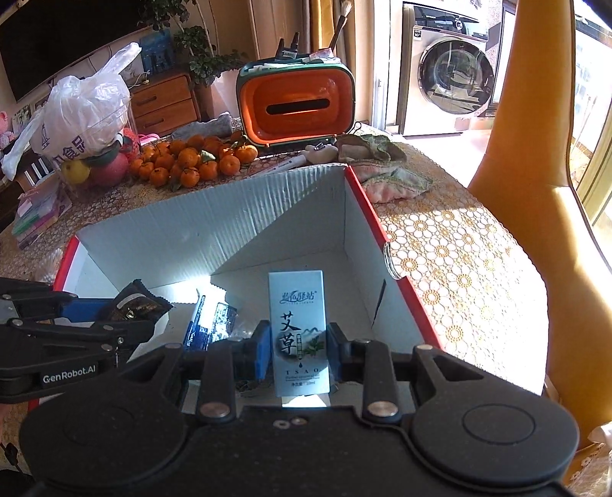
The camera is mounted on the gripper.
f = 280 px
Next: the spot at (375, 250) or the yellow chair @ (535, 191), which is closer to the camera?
the spot at (375, 250)
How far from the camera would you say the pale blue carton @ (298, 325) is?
~13.7 centimeters
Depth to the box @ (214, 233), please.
~26.5 centimeters
